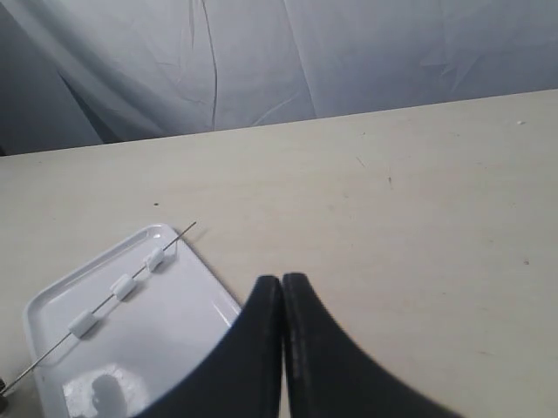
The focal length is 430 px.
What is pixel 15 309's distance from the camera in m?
0.531

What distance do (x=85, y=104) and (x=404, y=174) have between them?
0.944 meters

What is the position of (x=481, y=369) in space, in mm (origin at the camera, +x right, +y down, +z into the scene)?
(153, 134, 325)

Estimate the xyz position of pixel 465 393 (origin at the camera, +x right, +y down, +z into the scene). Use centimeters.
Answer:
(13.6, 14.7, 31.6)

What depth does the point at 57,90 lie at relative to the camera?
3.831 feet

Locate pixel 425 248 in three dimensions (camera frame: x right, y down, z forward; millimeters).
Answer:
(147, 57, 428)

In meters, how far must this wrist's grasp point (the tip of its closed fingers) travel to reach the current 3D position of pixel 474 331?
0.289

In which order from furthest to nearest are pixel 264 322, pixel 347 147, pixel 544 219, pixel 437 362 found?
pixel 347 147 > pixel 544 219 > pixel 437 362 > pixel 264 322

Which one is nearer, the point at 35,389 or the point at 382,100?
the point at 35,389

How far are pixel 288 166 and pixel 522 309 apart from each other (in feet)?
1.134

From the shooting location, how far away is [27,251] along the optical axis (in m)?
0.629

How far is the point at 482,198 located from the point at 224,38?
0.541 metres

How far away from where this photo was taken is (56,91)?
117.3 centimetres

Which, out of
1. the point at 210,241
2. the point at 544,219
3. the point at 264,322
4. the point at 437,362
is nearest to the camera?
the point at 264,322

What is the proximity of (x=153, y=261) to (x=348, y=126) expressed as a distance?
343 mm

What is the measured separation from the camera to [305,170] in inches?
23.44

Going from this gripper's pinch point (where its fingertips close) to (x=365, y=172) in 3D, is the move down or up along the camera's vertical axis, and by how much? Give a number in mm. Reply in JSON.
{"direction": "up", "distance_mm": 57}

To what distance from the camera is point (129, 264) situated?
53.5cm

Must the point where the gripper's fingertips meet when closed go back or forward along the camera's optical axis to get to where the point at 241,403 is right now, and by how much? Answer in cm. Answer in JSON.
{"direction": "back", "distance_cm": 5.8}

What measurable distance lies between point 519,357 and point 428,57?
1.691ft

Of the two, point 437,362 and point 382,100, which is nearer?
point 437,362

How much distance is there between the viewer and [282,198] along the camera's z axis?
55.9 cm

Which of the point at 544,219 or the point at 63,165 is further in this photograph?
the point at 63,165

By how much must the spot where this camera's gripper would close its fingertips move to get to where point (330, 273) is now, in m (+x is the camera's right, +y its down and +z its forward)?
(0.053, 0.051, 0.317)

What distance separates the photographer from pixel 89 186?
2.414 ft

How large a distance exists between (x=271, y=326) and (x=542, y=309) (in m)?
0.341

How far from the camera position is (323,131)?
66.2cm
